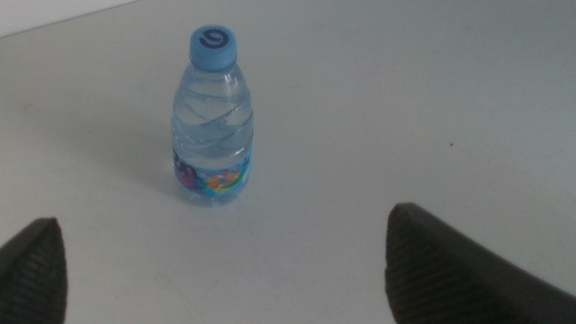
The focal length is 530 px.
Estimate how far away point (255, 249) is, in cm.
41.9
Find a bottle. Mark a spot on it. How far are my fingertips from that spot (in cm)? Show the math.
Where the fingertips would meet: at (235, 243), depth ≈ 11.9 cm
Bottle: at (214, 119), depth ≈ 35.9 cm
Ahead = object depth − fingertip depth = 35.9 − 11.9 = 24.0 cm
Right of the fingertips ≈ -0.7 cm
Down from the fingertips ≈ -2.6 cm
Distance = √(ahead² + right² + down²) = √(24.0² + (-0.7)² + (-2.6)²) = 24.2 cm
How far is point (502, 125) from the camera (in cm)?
50.3
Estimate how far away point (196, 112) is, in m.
0.362
